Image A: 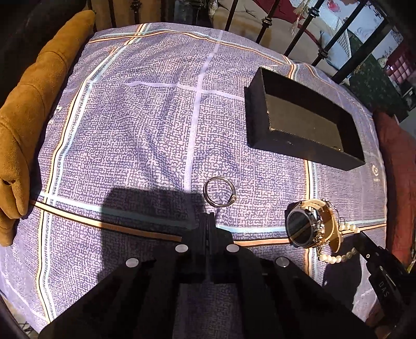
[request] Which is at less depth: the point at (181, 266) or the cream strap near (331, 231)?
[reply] point at (181, 266)
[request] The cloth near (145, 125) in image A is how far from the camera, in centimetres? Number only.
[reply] 14.7
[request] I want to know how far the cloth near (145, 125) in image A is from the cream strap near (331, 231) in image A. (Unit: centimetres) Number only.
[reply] 23.4
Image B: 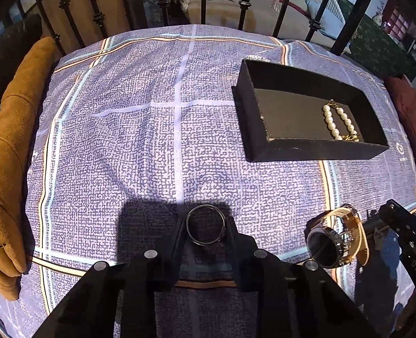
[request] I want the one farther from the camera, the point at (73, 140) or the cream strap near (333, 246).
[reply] point at (73, 140)
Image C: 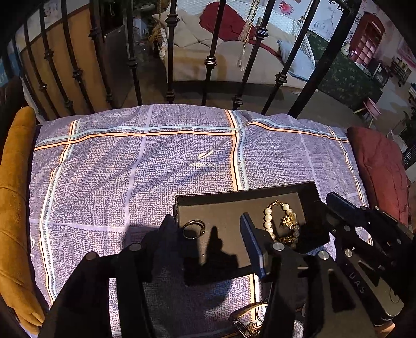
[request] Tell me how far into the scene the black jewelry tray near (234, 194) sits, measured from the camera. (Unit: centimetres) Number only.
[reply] 18.0
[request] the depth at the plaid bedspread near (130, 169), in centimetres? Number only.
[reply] 20.6
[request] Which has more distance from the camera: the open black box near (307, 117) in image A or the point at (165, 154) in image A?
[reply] open black box near (307, 117) in image A
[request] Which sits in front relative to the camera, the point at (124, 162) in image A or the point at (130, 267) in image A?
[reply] point at (130, 267) in image A
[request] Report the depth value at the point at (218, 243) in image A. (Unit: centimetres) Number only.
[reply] 8.7
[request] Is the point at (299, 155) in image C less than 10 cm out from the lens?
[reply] No
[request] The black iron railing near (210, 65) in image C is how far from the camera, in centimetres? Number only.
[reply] 36.8
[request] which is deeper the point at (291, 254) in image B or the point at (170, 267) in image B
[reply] point at (291, 254) in image B
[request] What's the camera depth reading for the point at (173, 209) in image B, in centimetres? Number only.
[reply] 13.0
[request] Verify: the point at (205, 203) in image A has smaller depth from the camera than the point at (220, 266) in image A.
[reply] No
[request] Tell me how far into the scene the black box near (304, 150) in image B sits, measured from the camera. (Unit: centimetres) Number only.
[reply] 13.3
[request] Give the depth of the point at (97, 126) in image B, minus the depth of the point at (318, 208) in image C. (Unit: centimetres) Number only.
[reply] -4.4
